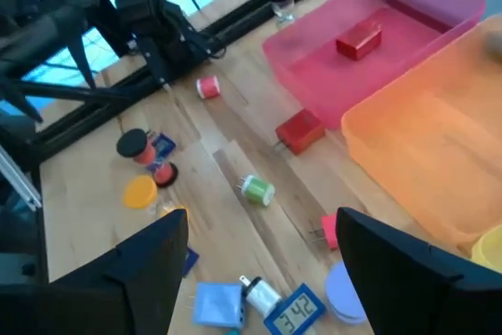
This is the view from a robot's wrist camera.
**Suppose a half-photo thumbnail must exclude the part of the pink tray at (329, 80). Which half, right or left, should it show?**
left

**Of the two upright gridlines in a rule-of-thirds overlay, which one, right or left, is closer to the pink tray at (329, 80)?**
right

